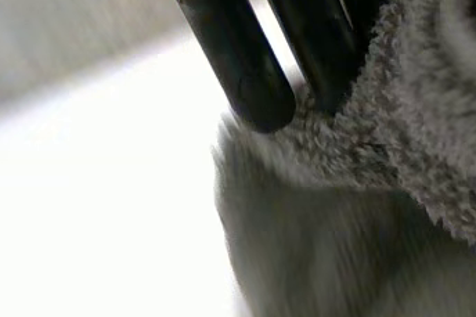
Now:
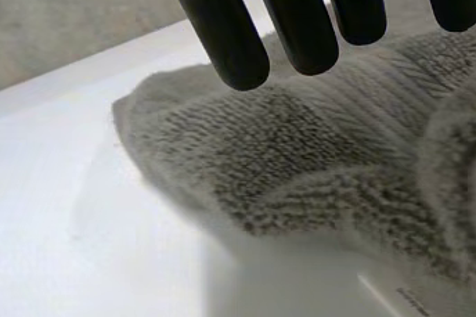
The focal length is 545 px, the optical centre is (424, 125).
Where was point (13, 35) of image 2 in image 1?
out of view
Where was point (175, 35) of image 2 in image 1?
[145, 66]
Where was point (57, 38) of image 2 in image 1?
[31, 75]
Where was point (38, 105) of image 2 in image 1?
[13, 142]
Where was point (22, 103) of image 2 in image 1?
out of view
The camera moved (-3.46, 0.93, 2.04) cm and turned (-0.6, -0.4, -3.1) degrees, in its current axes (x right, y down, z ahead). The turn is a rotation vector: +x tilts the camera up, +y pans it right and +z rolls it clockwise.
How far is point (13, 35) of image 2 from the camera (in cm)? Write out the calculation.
In image 1: out of view, so can't triangulate
Depth by eye ≈ 57.4 cm
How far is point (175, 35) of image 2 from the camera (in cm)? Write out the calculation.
In image 1: (145, 66)
Lens distortion: small
Without the rotation = (145, 66) rotated by (0.6, 0.4, 3.1) degrees = (153, 46)
Disparity in x = 153 − 175 = -22 px
Pixels from centre = 153 − 424 = -271 px
Depth = (focal length × move right − pixels from centre × move ahead) ÷ disparity = (545 × (-3.46) − (-271) × 2.04) ÷ (-22) = (-1885.7 − (-552.84)) ÷ (-22) = -1332.86 ÷ (-22) = 60.6 cm
